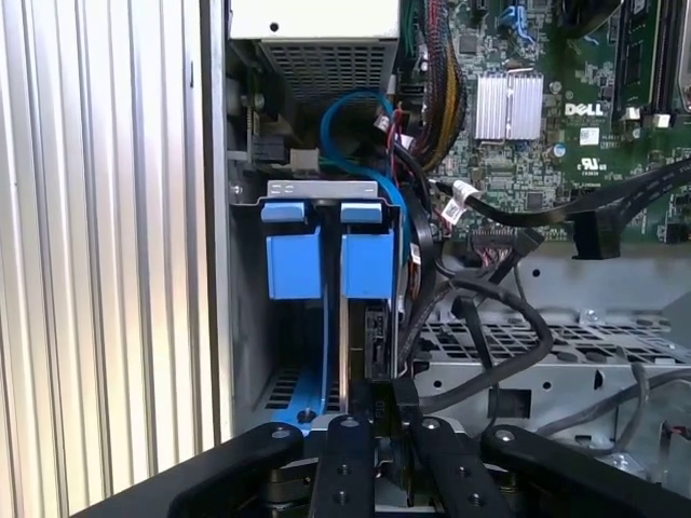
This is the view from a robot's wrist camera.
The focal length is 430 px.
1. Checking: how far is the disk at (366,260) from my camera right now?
172mm.
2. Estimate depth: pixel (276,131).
202mm.
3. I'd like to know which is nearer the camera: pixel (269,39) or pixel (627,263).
Pixel (269,39).
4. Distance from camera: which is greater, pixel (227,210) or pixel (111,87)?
Pixel (111,87).
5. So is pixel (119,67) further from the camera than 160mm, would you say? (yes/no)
Yes.
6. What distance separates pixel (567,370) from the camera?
234mm.
